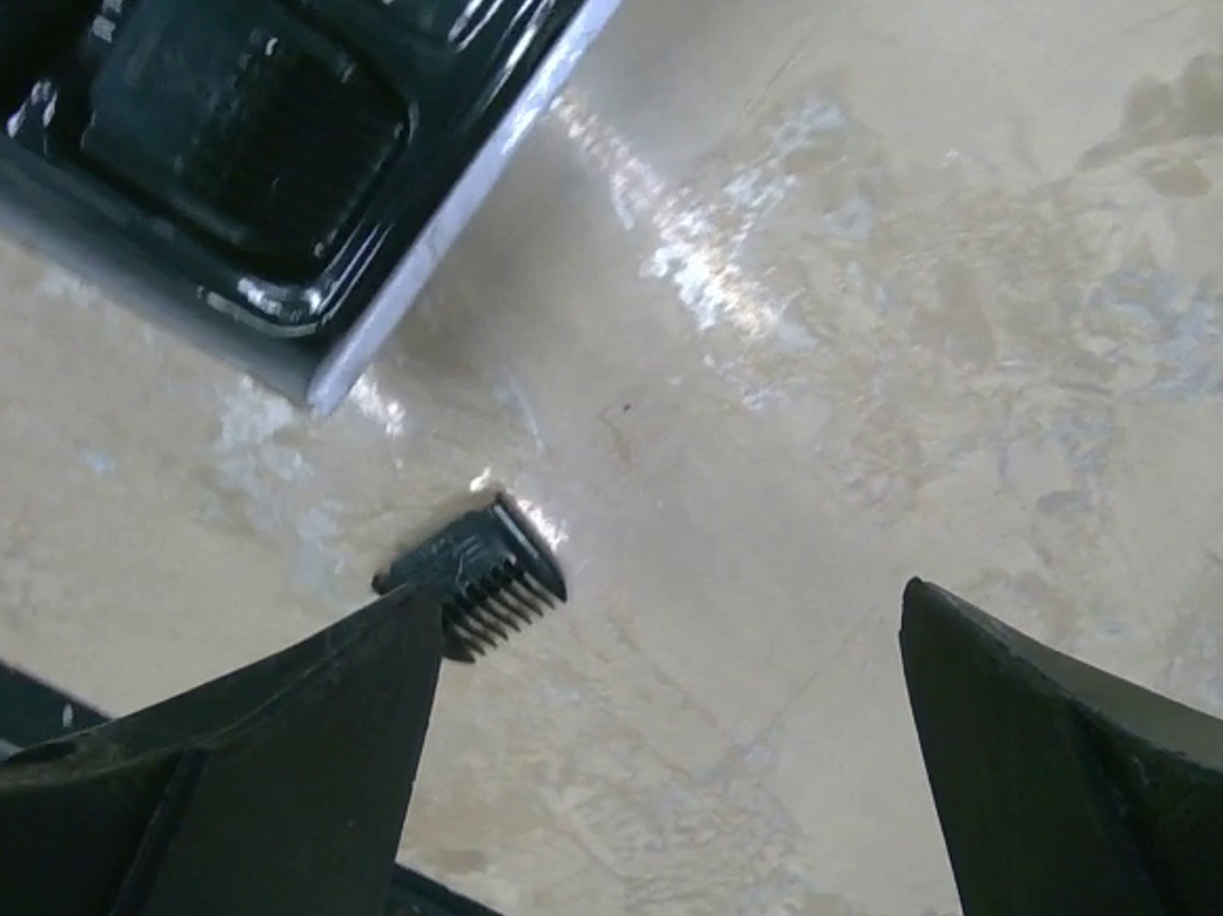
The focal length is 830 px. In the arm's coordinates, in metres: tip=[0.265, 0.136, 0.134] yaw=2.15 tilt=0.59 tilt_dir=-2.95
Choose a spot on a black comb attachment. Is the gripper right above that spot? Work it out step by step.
Black comb attachment: at (494, 572)
Going straight down, the gripper lands at: (576, 429)
Gap right in the image ~ -0.029 m
Gap up in the image ~ -0.044 m
Image right, in the arm's axes = (cos(yaw), sin(yaw)) = (cos(2.15), sin(2.15)) = (-0.547, 0.837)
Image up, in the arm's axes = (-sin(yaw), cos(yaw)) = (-0.837, -0.547)
Move = gap right * image right + gap up * image up = -0.029 * (-0.547, 0.837) + (-0.044) * (-0.837, -0.547) = (0.053, 0.000) m
Target = tip + move = (0.265, 0.136) + (0.053, 0.000) = (0.318, 0.136) m
Distance to move = sqrt(0.053**2 + 0.000**2) = 0.053 m
Lined up (within 0.02 m)? 0.053 >= 0.02, so no
